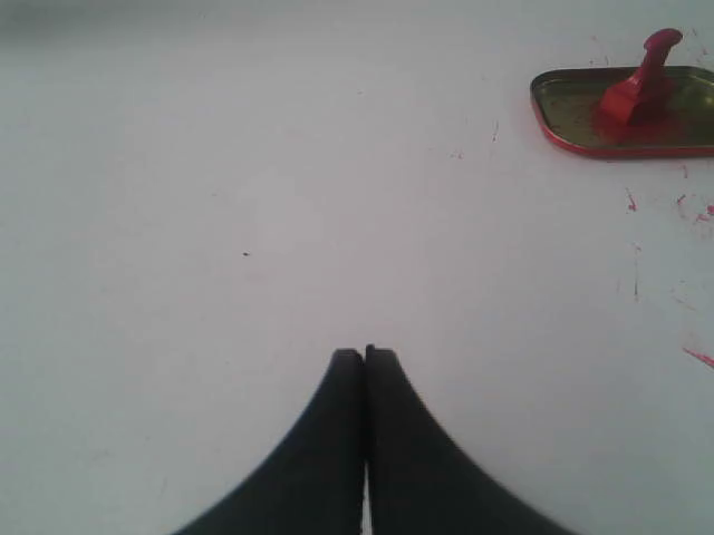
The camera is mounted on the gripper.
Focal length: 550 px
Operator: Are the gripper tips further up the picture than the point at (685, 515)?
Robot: Yes.
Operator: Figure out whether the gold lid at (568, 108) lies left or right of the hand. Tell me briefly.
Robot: It's right for the gold lid at (568, 108).
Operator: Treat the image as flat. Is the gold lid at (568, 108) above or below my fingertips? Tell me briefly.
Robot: The gold lid at (568, 108) appears above the fingertips in the image.
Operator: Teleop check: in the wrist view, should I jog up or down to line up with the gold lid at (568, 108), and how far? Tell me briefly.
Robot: Approximately 2.8 cm up.
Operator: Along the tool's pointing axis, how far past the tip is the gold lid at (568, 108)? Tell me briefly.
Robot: 26.0 cm more.
